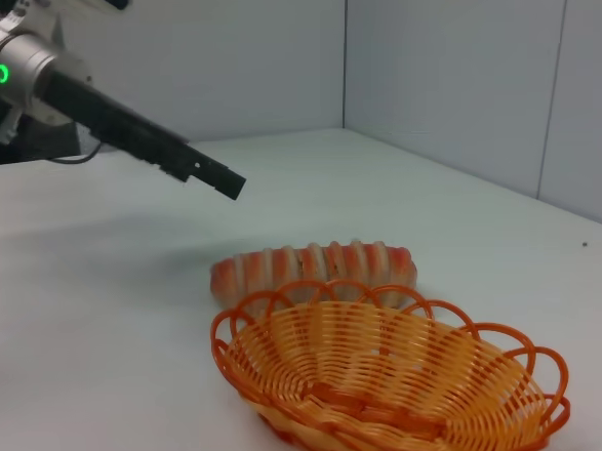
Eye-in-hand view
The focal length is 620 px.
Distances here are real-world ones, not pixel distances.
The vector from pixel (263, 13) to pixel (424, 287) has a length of twenty-four inches.
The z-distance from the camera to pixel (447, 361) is fourteen inches.
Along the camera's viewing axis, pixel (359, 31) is thirty-eight inches out.
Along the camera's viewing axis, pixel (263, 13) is thirty-seven inches out.
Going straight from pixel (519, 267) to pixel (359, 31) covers twenty-three inches.
